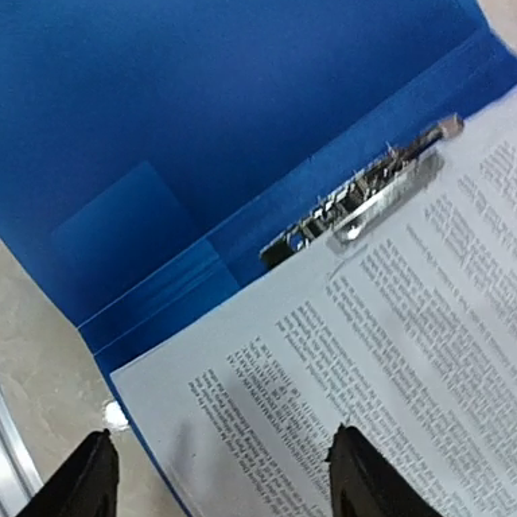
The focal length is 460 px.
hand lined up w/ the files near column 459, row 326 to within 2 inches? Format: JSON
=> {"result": false}
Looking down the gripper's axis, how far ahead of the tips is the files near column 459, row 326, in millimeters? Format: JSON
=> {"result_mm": 97}
